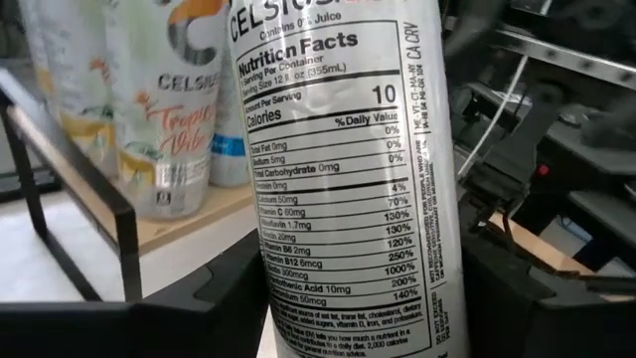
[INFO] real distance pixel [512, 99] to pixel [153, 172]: 36.6 in
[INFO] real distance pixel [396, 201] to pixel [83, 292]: 14.5 in
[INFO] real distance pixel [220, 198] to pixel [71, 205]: 10.8 in
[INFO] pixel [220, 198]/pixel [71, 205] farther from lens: pixel [71, 205]
